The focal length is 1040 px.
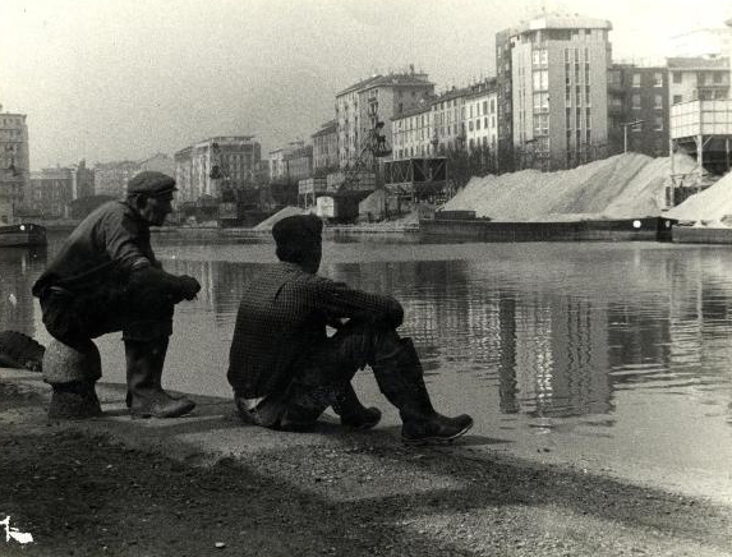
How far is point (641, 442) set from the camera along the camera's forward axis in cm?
715

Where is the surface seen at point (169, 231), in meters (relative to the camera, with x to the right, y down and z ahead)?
(-14.63, -3.47, 77.66)

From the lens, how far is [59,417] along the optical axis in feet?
19.8

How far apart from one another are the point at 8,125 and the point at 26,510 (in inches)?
341

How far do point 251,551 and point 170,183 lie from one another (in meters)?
2.61

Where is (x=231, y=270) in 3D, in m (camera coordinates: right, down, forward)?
(-4.20, -0.26, 32.67)

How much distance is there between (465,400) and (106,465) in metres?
4.72

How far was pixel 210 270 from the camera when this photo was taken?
3339 cm

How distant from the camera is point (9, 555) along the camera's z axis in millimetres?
3578

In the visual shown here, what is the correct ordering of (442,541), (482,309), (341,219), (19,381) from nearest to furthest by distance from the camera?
(442,541) < (19,381) < (482,309) < (341,219)

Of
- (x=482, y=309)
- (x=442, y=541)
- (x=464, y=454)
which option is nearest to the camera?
(x=442, y=541)

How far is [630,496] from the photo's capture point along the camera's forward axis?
4651mm

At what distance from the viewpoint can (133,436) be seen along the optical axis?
5490 mm

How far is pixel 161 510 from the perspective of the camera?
4188 mm

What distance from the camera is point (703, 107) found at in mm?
53057

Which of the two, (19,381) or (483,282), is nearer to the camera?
(19,381)

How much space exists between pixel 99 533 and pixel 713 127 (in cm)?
5346

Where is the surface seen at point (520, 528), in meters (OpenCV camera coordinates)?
(0.59, 0.96, 4.01)

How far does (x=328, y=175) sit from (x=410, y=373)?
72.9 metres

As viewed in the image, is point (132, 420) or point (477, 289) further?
point (477, 289)

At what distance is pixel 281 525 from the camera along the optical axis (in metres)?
4.03

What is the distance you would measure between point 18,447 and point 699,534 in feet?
10.7
